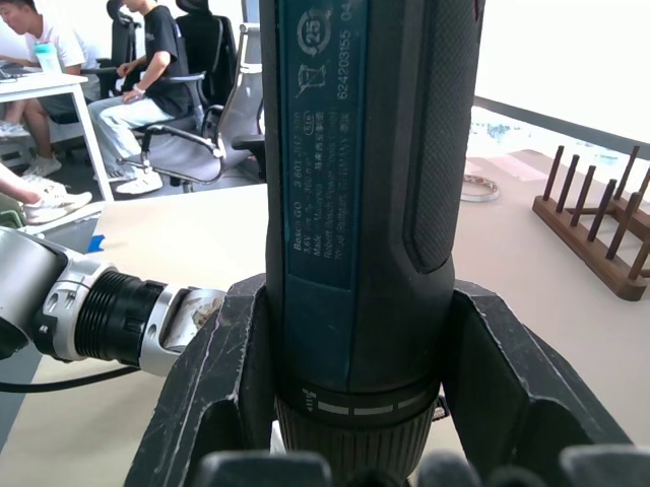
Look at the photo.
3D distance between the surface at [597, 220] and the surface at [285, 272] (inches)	20.0
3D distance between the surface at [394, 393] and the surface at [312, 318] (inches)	0.9
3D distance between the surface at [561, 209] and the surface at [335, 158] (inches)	22.4
